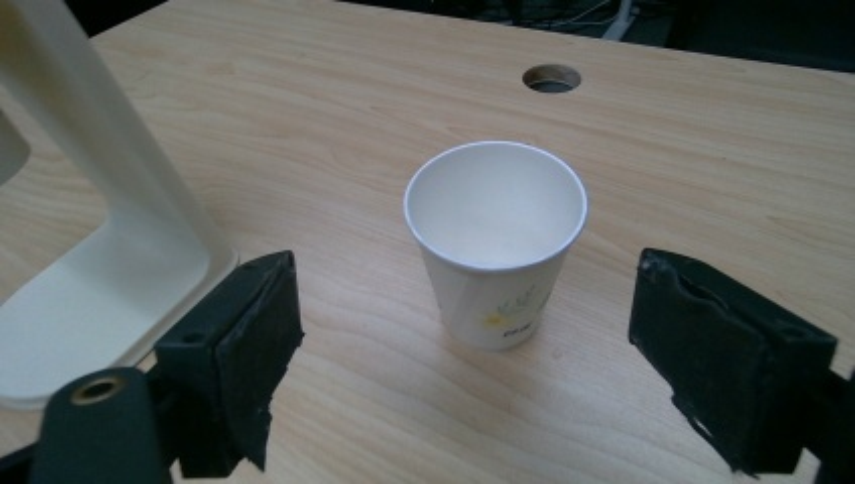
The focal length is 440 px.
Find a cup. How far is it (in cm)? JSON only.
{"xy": [495, 243], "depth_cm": 22.0}
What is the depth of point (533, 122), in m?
0.342
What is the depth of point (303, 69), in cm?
43.4
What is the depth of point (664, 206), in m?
0.273
